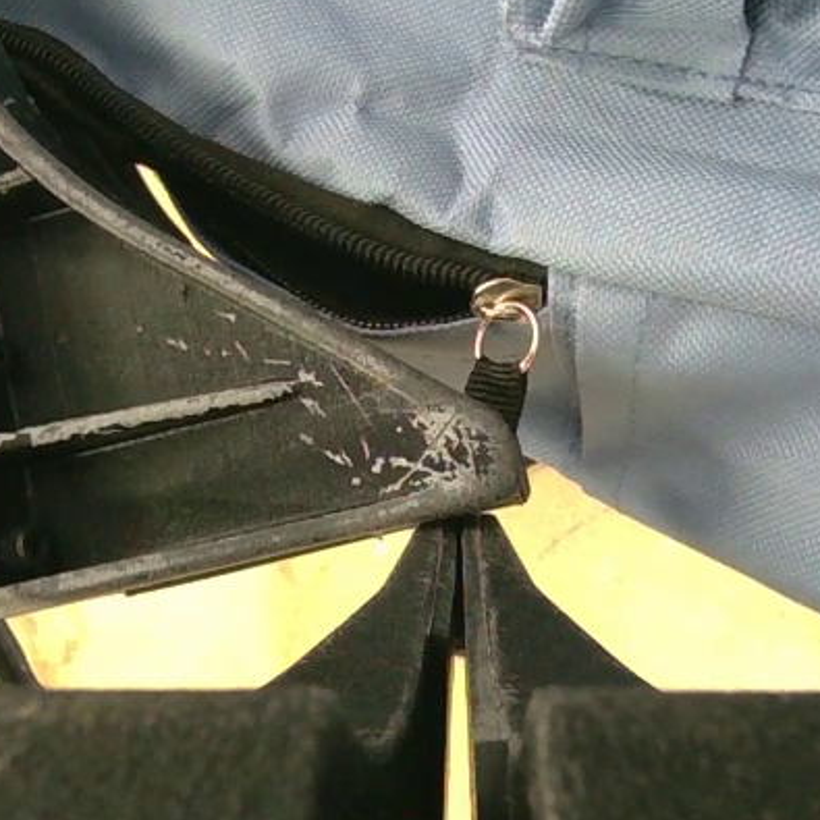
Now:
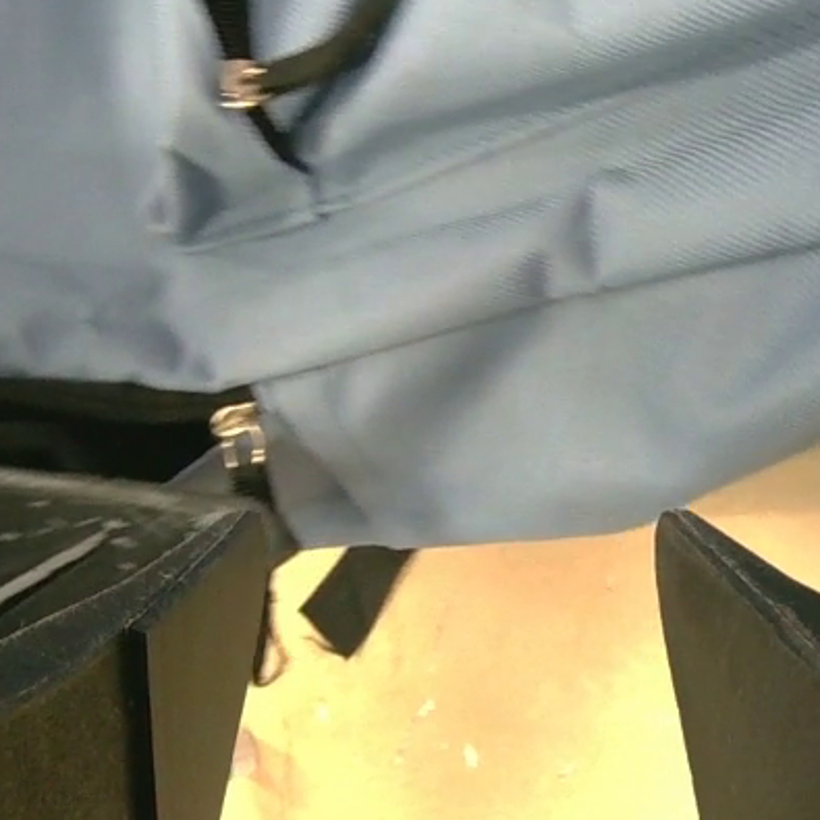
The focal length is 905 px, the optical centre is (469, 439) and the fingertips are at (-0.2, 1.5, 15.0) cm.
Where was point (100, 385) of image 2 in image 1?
[345, 198]
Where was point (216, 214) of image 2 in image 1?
[596, 29]
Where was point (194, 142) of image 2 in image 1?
out of view
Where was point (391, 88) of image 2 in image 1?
out of view
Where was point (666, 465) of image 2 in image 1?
out of view
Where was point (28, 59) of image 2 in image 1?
out of view
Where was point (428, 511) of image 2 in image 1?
[697, 500]
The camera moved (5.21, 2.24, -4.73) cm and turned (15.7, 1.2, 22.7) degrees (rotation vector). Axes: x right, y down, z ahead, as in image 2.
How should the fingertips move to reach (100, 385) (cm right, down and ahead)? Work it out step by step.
In image 1: (345, 198)
Lens distortion: small
Without the rotation = (345, 198) rotated by (-15.7, -1.2, -22.7) degrees = (296, 513)
Parallax in x = 296 − 100 = 196 px
Pixels from centre = 296 − 469 = -173 px
Depth = (focal length × move right − pixels from centre × move ahead) ÷ parallax = (905 × 5.21 − (-173) × (-4.73)) ÷ 196 = (4715.05 − 818.29) ÷ 196 = 3896.76 ÷ 196 = 19.9 cm
Right of the camera = (x − centre x) × depth ÷ focal length = (100 − 469) × 19.9 ÷ 905 = -8.1 cm
Down from the camera = (y − centre y) × depth ÷ focal length = (385 − 439) × 19.9 ÷ 905 = -1.2 cm
Offset = (right, down, depth) − fingertips = (-8.1, -1.2, 19.9) − (-0.2, 1.5, 15.0) = (-7.9, -2.7, 4.9) cm
Would closing now pinch that exact spot? no
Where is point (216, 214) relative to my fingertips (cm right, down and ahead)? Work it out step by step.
In image 1: (596, 29)
Lens distortion: small
Without the rotation = (596, 29) rotated by (-15.7, -1.2, -22.7) degrees = (460, 284)
Parallax in x = 460 − 216 = 244 px
Pixels from centre = 460 − 469 = -9 px
Depth = (focal length × move right − pixels from centre × move ahead) ÷ parallax = (905 × 5.21 − (-9) × (-4.73)) ÷ 244 = (4715.05 − 42.57) ÷ 244 = 4672.48 ÷ 244 = 19.1 cm
Right of the camera = (x − centre x) × depth ÷ focal length = (216 − 469) × 19.1 ÷ 905 = -5.3 cm
Down from the camera = (y − centre y) × depth ÷ focal length = (214 − 439) × 19.1 ÷ 905 = -4.7 cm
Offset = (right, down, depth) − fingertips = (-5.3, -4.7, 19.1) − (-0.2, 1.5, 15.0) = (-5.1, -6.2, 4.1) cm
Would closing now pinch that exact spot? no
